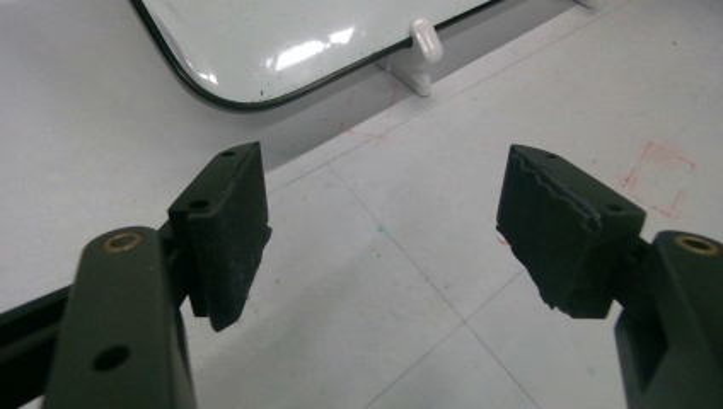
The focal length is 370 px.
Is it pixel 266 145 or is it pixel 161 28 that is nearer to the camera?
pixel 161 28

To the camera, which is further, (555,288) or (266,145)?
(266,145)

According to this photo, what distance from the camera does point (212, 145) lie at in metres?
0.178

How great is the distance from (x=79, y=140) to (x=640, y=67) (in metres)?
0.325

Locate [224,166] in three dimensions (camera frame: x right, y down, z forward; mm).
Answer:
(-35, -10, 93)

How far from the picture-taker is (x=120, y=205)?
157 millimetres

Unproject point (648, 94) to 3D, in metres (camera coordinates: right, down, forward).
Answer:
(0.174, -0.067, 0.222)

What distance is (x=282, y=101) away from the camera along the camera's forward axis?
0.156 metres

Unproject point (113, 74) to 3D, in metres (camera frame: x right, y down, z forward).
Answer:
(-0.135, -0.071, 0.200)

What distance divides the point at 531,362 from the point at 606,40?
230mm

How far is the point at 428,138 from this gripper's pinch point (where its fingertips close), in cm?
9.2

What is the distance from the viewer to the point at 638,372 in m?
0.065

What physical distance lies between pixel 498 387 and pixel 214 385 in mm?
98

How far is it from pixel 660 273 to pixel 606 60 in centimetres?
22.8

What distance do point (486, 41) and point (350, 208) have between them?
15.6cm

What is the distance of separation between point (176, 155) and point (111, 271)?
12.1cm

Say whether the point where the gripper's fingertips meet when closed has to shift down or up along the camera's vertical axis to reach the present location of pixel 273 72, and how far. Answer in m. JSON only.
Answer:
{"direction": "up", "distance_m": 0.050}

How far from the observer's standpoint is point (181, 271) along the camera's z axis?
0.254 ft

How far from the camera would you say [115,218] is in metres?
0.153

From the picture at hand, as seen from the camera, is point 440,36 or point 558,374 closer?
point 558,374

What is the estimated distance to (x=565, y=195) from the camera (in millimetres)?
82

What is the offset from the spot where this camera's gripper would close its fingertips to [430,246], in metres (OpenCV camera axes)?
(0.025, 0.022, 0.050)

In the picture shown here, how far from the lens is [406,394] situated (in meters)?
0.126

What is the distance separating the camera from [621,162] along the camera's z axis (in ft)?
0.627

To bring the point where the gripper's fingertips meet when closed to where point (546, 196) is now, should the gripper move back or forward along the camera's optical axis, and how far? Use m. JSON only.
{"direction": "back", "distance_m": 0.021}

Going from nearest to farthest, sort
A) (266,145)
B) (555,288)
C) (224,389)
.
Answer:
1. (555,288)
2. (224,389)
3. (266,145)

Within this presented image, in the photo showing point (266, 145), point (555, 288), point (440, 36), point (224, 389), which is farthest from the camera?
point (440, 36)
